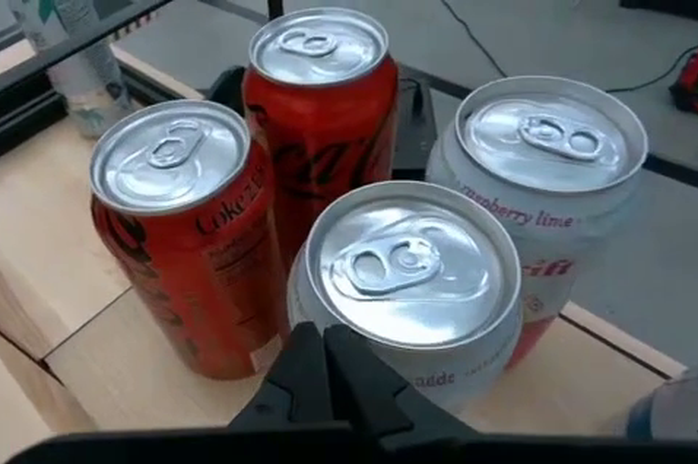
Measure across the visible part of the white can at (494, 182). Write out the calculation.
Real size ~ 6.4 cm
Endpoints: (438, 142), (595, 255)
Size in the image = sqrt((595 - 438)**2 + (255 - 142)**2) = 193 px
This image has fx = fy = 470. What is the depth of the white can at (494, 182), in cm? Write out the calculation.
Distance from the camera = focal length * real size / size in the image = 470 * 6.4 / 193 = 15.6 cm
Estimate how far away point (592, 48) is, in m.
1.89
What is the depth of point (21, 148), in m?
0.45
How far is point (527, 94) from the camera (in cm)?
16.3
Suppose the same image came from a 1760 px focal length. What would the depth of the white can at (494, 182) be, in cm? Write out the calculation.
Distance from the camera = focal length * real size / size in the image = 1760 * 6.4 / 193 = 58.4 cm
